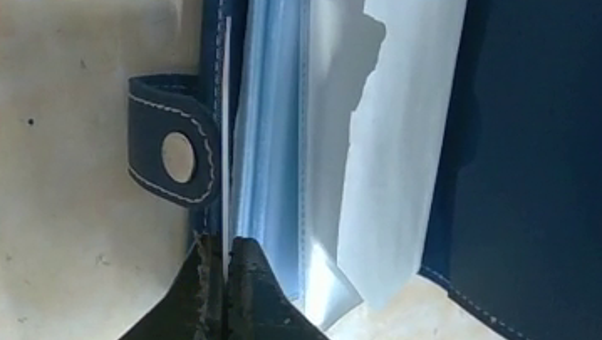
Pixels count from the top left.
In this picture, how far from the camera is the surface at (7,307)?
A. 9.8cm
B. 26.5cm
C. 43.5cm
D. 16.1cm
D.
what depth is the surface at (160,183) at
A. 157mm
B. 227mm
A.
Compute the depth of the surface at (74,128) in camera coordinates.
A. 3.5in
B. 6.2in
B.
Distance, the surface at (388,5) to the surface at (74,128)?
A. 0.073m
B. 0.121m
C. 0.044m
A.
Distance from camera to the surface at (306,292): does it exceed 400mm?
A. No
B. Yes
A.
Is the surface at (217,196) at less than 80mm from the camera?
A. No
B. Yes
A.
